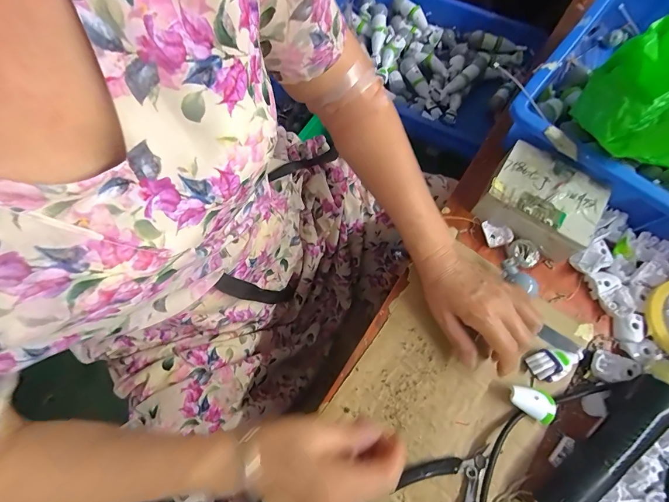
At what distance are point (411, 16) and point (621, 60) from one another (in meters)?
0.53

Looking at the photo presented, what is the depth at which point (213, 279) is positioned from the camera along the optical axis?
0.34 metres

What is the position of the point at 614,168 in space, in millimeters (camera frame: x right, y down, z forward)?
(310, -91, 374)

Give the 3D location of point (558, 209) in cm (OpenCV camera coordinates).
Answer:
(25.5, -4.7, 38.5)

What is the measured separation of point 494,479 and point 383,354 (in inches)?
6.03

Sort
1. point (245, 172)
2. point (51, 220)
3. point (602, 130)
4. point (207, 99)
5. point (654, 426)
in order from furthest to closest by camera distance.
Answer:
point (602, 130) → point (654, 426) → point (245, 172) → point (207, 99) → point (51, 220)

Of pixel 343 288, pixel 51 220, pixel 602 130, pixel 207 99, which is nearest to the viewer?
pixel 51 220

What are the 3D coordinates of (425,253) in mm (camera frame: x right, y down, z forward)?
(96, 2, 358)

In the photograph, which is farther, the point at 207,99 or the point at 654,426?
the point at 654,426

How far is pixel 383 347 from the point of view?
372 millimetres

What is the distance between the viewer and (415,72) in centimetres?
75.4

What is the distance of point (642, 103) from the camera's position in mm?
344

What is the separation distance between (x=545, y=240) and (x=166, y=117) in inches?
15.82

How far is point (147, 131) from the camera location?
0.598ft

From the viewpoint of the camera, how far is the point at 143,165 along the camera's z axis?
18.5cm

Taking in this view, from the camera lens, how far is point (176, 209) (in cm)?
20.5

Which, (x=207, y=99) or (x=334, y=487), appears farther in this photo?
(x=334, y=487)

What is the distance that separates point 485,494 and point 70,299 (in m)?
0.38

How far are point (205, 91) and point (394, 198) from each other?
8.83 inches

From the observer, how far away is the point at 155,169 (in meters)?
0.19

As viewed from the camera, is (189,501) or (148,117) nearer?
(148,117)

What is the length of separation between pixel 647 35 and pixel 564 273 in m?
0.27

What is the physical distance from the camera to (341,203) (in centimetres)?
49.7
